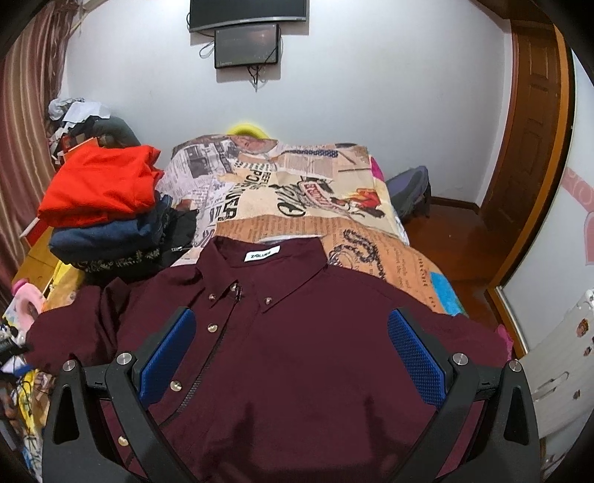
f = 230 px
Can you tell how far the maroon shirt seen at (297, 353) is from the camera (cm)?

Approx. 21.3 centimetres

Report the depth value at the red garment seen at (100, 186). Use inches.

Approx. 11.8 inches

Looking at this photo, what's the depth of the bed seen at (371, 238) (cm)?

Approx. 38.2 centimetres

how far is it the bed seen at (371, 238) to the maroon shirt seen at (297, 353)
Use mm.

Approx. 249 millimetres

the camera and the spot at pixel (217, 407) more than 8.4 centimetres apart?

Yes

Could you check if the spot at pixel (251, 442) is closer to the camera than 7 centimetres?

No

